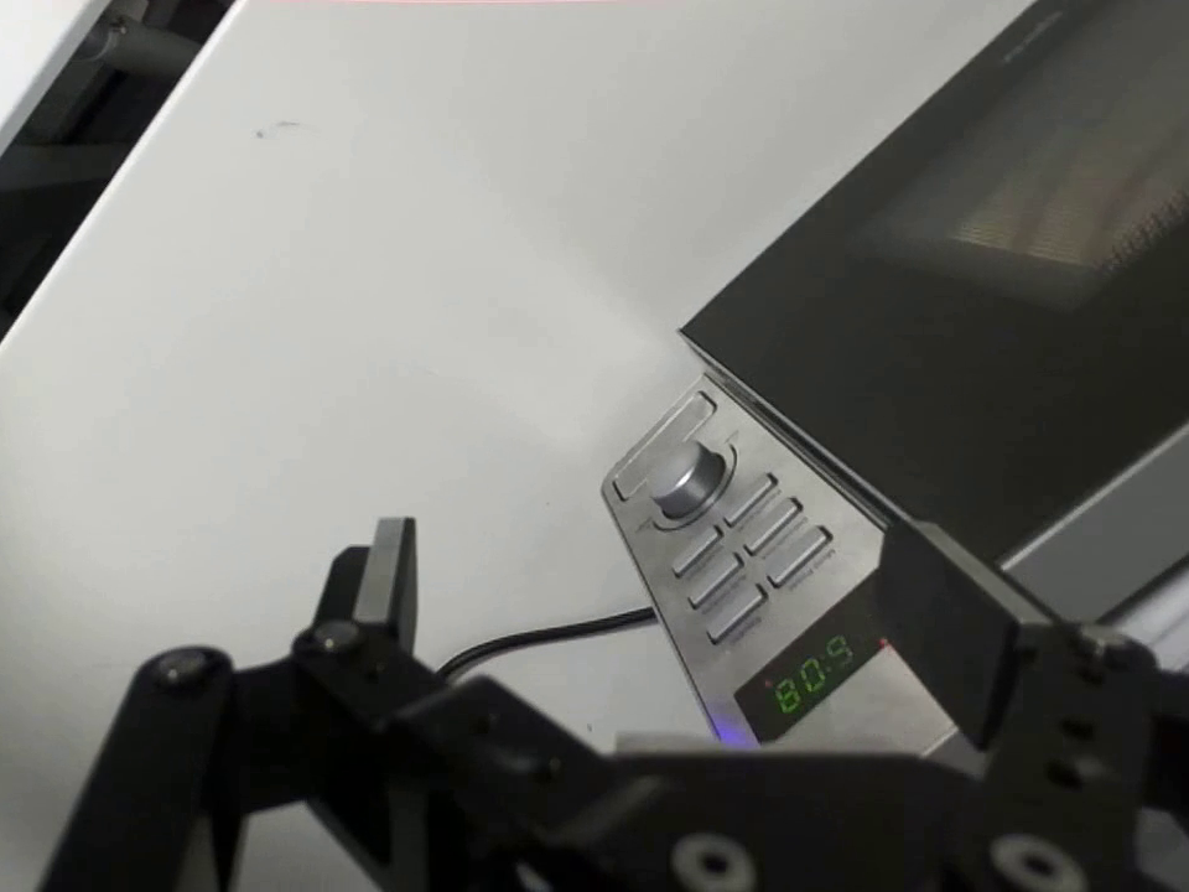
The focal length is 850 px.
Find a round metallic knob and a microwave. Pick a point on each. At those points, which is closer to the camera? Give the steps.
Round metallic knob: at (689, 472), depth ≈ 33.7 cm
Microwave: at (986, 351), depth ≈ 23.2 cm
Compare the depths: 23.2 < 33.7
Closer to the camera: microwave
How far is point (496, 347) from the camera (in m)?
0.415
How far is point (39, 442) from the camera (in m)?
0.422
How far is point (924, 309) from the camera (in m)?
0.269
